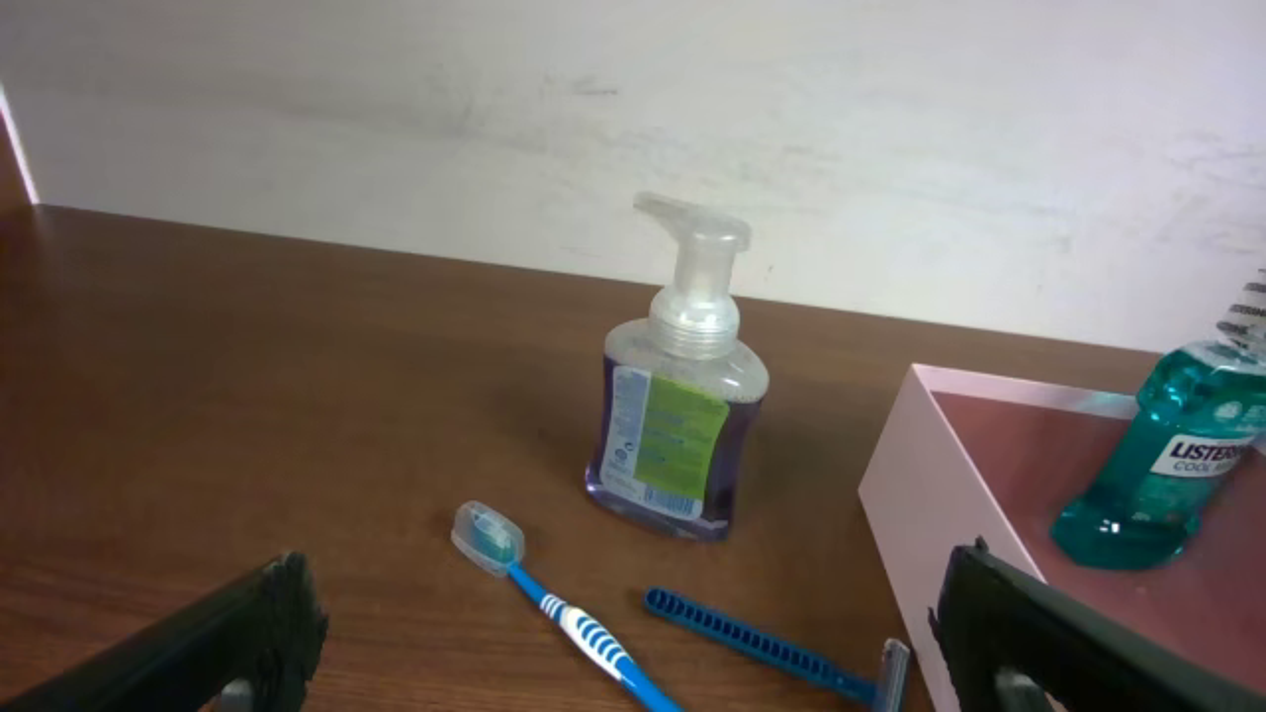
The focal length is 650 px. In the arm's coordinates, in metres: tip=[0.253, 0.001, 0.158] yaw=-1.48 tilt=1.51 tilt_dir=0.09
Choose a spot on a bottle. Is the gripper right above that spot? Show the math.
Bottle: pixel (687, 378)
Spot straight below the gripper: below the image
Gap right in the image ≈ 0.033 m
Gap up in the image ≈ 0.183 m
Image right, in the arm's axes = (cos(yaw), sin(yaw)) = (cos(-1.48), sin(-1.48)) = (0.091, -0.996)
Image up, in the arm's axes = (-sin(yaw), cos(yaw)) = (0.996, 0.091)
Move = gap right × image right + gap up × image up = 0.033 × (0.091, -0.996) + 0.183 × (0.996, 0.091) = (0.185, -0.016) m
New position = tip + move = (0.253, 0.001) + (0.185, -0.016) = (0.438, -0.015) m
Distance to move = √(0.185² + (-0.016)²) = 0.186 m
Lined up (within 0.02 m)? 0.186 ≥ 0.02, so no
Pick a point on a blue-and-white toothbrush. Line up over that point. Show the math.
Blue-and-white toothbrush: pixel (485, 533)
Spot straight below the gripper: below the image
Gap right in the image ≈ -0.050 m
Gap up in the image ≈ 0.155 m
Image right, in the arm's axes = (cos(yaw), sin(yaw)) = (cos(-1.48), sin(-1.48)) = (0.091, -0.996)
Image up, in the arm's axes = (-sin(yaw), cos(yaw)) = (0.996, 0.091)
Move = gap right × image right + gap up × image up = -0.050 × (0.091, -0.996) + 0.155 × (0.996, 0.091) = (0.150, 0.064) m
New position = tip + move = (0.253, 0.001) + (0.150, 0.064) = (0.403, 0.065) m
Distance to move = √(0.150² + 0.064²) = 0.163 m
Lined up before moving (within 0.02 m)? 0.163 ≥ 0.02, so no
